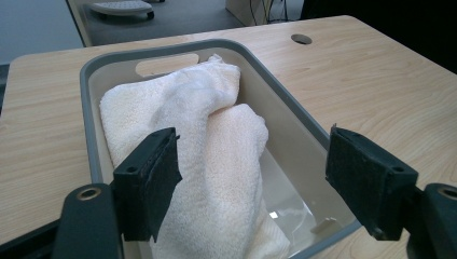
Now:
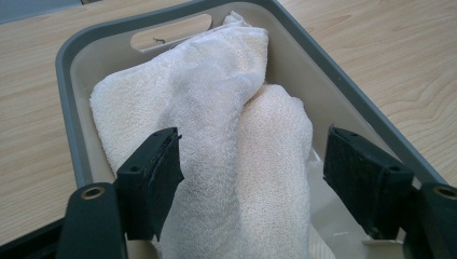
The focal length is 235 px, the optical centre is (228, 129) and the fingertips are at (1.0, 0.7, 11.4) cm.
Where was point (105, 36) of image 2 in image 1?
[117, 61]
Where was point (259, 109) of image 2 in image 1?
[227, 115]
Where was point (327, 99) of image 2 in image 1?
[284, 121]
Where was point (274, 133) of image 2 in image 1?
[237, 129]
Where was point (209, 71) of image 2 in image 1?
[192, 85]
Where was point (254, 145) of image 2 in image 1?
[222, 138]
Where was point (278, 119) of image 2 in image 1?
[241, 121]
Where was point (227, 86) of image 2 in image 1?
[204, 91]
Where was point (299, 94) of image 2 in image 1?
[262, 115]
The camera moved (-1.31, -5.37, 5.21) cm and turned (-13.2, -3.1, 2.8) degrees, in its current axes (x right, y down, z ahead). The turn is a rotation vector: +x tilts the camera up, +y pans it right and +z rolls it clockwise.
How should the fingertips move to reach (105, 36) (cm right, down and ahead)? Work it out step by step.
Match in image 1: (117, 61)
Lens distortion: small
With the camera's turn undone = (117, 61) rotated by (13.2, 3.1, -2.8) degrees = (118, 6)
Parallax in y = 6 − 36 = -30 px
Pixels from centre = 6 − 129 = -123 px
Depth = (focal length × move down − pixels from centre × move ahead) / parallax = (235 × (-5.37) − (-123) × 5.21) / (-30) = (-1261.95 − (-640.83)) / (-30) = -621.12 / (-30) = 20.7 cm
Right of the camera ≈ -11.1 cm
Down from the camera ≈ -8.3 cm
Offset = (right, down, depth) − fingertips = (-11.1, -8.3, 20.7) − (1.0, 0.7, 11.4) = (-12.1, -9.0, 9.3) cm
Between the fingers? no
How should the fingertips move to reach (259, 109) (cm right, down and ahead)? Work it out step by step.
Match in image 1: (227, 115)
Lens distortion: small
With the camera's turn undone = (227, 115) rotated by (13.2, 3.1, -2.8) degrees = (238, 59)
Parallax in y = 59 − 109 = -50 px
Pixels from centre = 59 − 129 = -70 px
Depth = (focal length × move down − pixels from centre × move ahead) / parallax = (235 × (-5.37) − (-70) × 5.21) / (-50) = (-1261.95 − (-364.7)) / (-50) = -897.25 / (-50) = 17.9 cm
Right of the camera = (x − centre x) × depth / focal length = (259 − 228) × 17.9 / 235 = 2.4 cm
Down from the camera = (y − centre y) × depth / focal length = (109 − 129) × 17.9 / 235 = -1.5 cm
Offset = (right, down, depth) − fingertips = (2.4, -1.5, 17.9) − (1.0, 0.7, 11.4) = (1.4, -2.2, 6.5) cm
Between the fingers? no
